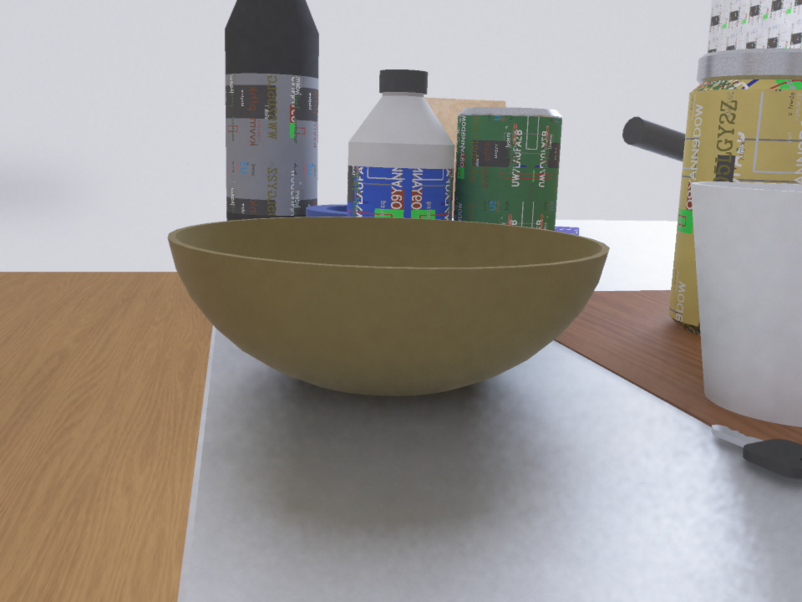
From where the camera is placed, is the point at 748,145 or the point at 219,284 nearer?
the point at 219,284

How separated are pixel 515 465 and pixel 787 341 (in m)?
0.12

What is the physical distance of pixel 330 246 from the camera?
17.06 inches

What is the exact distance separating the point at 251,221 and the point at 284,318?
14.1cm

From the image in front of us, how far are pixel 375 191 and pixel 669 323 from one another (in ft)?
0.62

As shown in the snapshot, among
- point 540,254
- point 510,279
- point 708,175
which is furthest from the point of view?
point 708,175

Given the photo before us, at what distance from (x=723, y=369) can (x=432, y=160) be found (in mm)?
229

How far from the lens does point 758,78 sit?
1.339 feet

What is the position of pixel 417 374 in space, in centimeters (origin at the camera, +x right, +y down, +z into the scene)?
(0.6, 2.7, 29.4)

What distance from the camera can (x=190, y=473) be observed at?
189.8 cm

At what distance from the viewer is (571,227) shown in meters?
0.76

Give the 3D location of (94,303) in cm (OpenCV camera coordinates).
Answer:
(-143.6, 1.0, 379.8)

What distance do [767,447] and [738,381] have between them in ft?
0.15

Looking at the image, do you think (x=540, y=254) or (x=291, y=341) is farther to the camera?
(x=540, y=254)

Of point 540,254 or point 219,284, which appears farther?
point 540,254

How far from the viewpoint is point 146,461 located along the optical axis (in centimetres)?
195.8

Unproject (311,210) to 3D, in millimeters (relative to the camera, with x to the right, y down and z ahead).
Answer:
(-68, -69, 617)

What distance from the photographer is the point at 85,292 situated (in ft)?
13.30

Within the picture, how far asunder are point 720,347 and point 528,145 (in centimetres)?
21.3

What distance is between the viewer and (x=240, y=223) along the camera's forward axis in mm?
401

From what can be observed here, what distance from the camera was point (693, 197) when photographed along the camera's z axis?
0.32 metres

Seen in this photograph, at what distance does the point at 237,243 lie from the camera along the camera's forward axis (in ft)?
1.31

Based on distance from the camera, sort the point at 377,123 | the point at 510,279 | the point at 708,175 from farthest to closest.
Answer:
the point at 377,123
the point at 708,175
the point at 510,279
